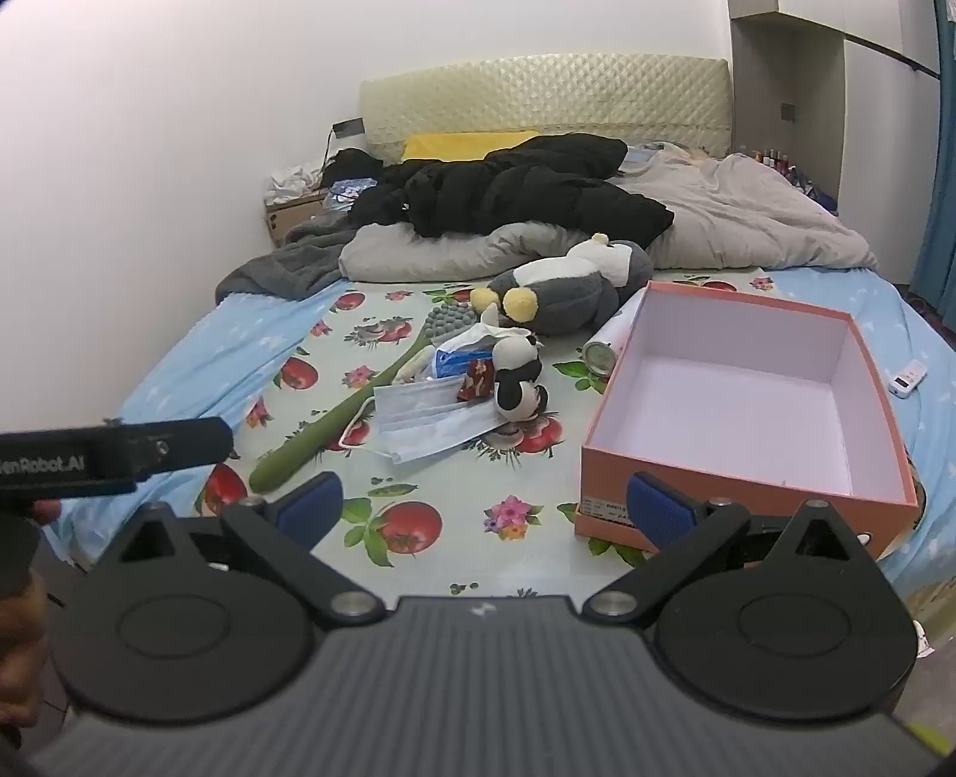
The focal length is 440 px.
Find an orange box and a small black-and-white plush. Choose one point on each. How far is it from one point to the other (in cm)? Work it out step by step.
Orange box: at (751, 400), depth ≈ 50.7 cm
Small black-and-white plush: at (519, 400), depth ≈ 50.4 cm
Difference across the image ≈ 31.1 cm
Depth difference = 50.7 - 50.4 = 0.3 cm
Total distance = √(difference across the image² + depth difference²) = √(31.1² + 0.3²) = 31.1 cm
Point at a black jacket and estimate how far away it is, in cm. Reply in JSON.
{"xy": [549, 179], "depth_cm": 83.3}
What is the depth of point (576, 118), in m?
1.801
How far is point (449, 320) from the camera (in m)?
0.691
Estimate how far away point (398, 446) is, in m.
0.496
